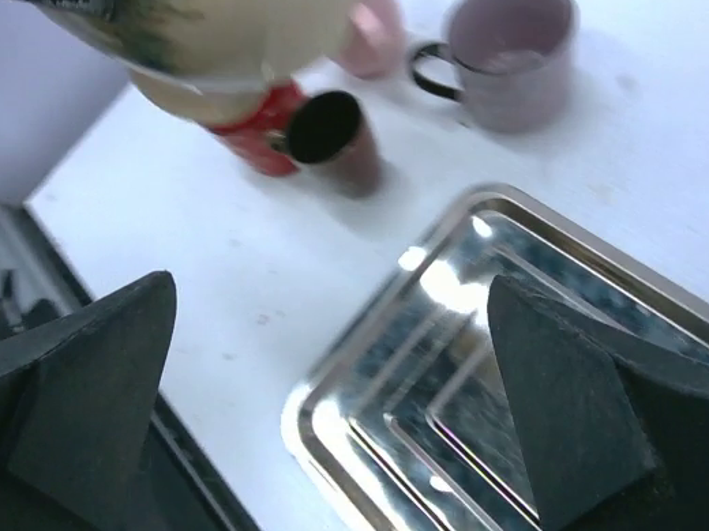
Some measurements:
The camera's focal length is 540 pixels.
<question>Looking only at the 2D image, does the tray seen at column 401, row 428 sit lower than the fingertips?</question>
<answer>Yes.</answer>
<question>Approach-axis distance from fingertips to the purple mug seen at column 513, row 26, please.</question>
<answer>Approximately 0.31 m.</answer>
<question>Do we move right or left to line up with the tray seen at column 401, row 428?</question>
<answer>Easy: right.</answer>
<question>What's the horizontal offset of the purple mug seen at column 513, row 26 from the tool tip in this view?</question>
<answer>Close to 0.14 m right.</answer>
